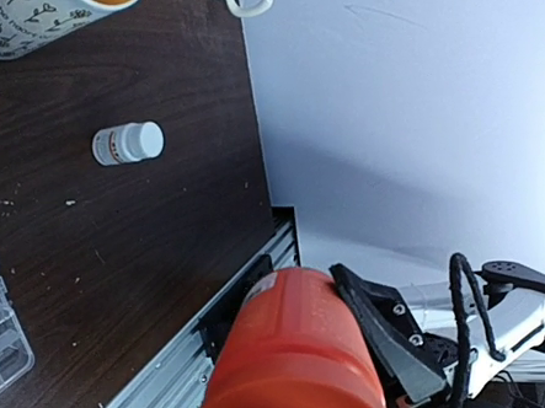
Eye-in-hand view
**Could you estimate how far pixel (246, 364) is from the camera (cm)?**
Maybe 9.3 centimeters.

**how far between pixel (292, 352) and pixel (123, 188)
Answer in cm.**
Estimated: 31.4 centimeters.

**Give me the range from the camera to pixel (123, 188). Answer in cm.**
37.2 centimeters.

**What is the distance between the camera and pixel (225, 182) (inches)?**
It's 21.3 inches away.

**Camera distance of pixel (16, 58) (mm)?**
253 millimeters, roughly.

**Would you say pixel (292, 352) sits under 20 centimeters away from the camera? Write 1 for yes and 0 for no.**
1

